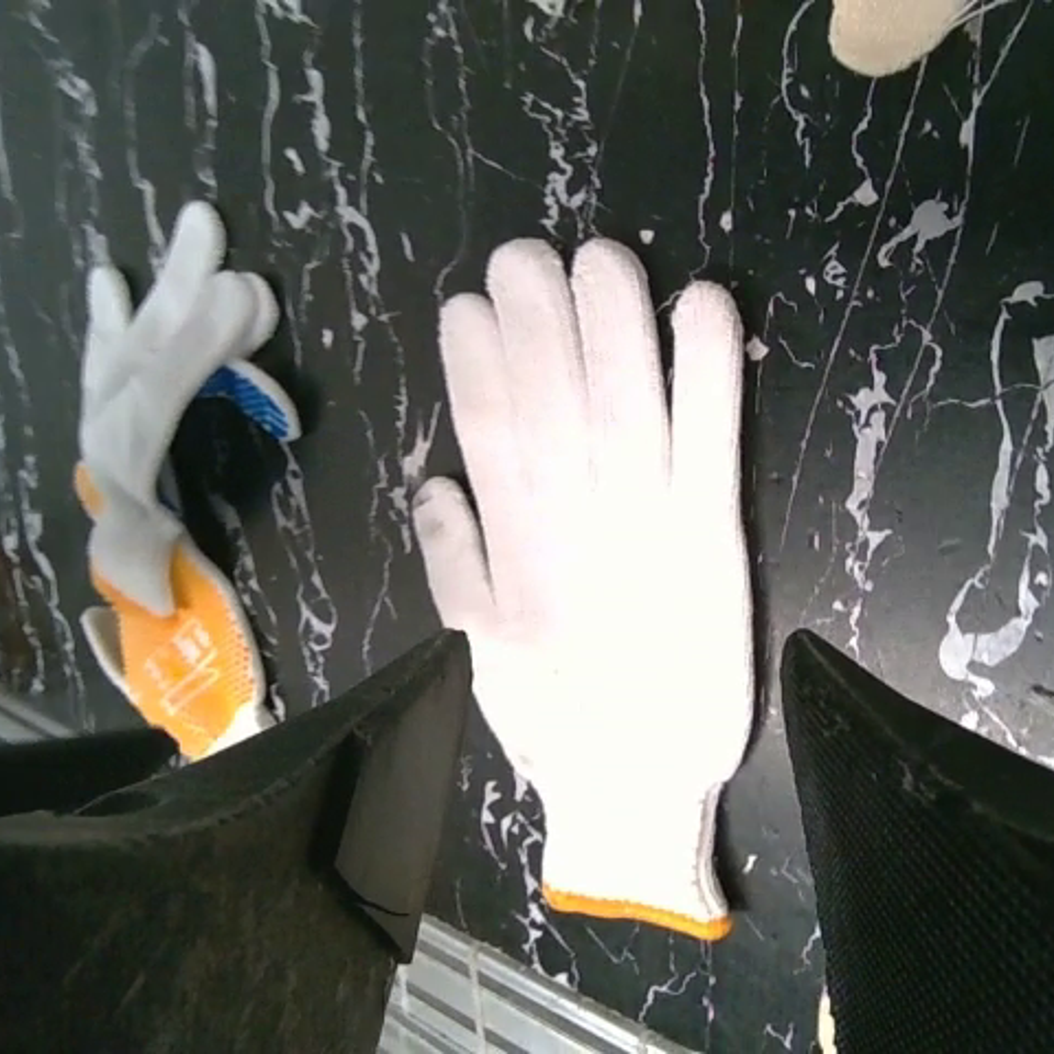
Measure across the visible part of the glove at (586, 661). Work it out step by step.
Real size ≈ 22.5 cm
Opposite edges: (573, 267), (595, 914)
Size in pixels = √((595 - 573)² + (914 - 267)²) = 647 px
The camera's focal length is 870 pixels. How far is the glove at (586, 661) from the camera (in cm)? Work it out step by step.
Depth = focal length × real size / size in pixels = 870 × 22.5 / 647 = 30.3 cm
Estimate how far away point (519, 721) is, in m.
0.317
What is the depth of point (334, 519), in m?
0.366
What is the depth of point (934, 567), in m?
0.229
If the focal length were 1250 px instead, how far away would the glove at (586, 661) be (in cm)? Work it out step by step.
Depth = focal length × real size / size in pixels = 1250 × 22.5 / 647 = 43.5 cm
